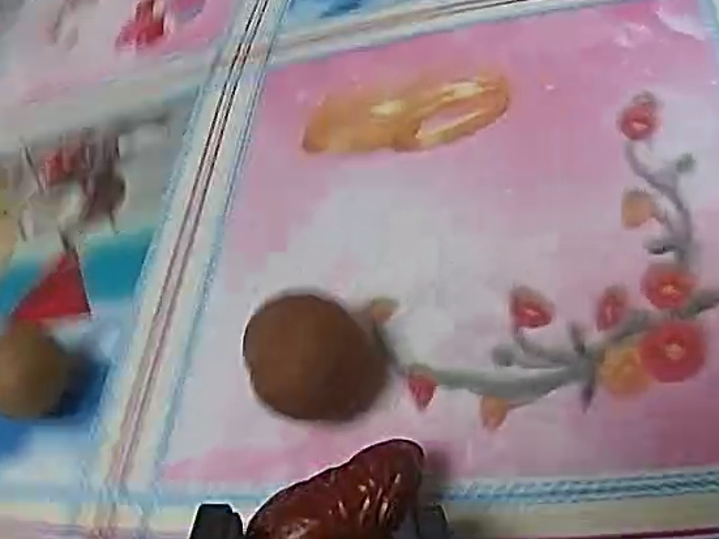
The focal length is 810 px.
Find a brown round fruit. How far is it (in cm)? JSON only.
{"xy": [317, 364], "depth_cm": 14.2}
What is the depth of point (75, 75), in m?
0.286
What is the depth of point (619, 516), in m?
0.121
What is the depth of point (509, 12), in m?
0.202
